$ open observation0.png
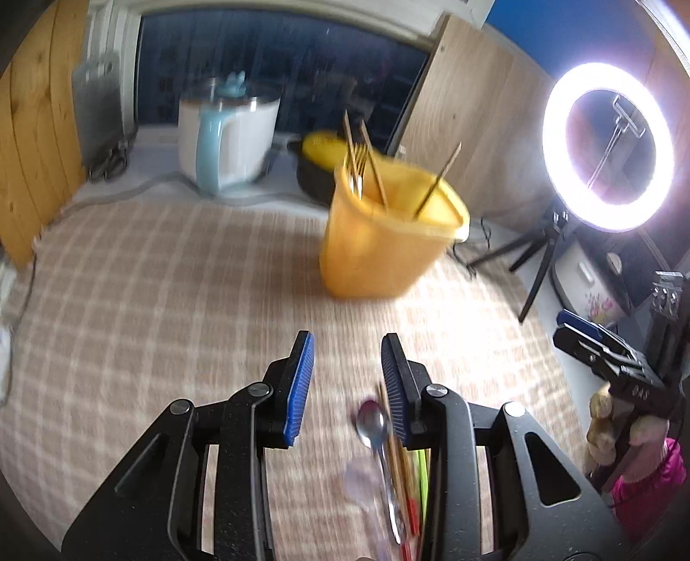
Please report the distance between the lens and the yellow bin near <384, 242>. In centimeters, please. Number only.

24.1

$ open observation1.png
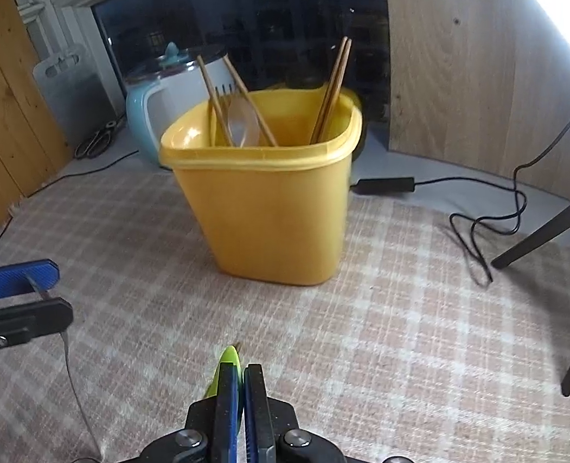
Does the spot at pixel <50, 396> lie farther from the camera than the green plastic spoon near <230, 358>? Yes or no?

Yes.

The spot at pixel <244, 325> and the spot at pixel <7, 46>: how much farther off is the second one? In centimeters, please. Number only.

12.6

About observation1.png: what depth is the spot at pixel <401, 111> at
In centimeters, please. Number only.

43.1

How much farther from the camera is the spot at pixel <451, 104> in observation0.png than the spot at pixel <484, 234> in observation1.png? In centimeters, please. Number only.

8.3

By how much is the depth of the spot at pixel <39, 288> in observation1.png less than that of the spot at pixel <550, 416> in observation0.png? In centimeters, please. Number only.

14.0

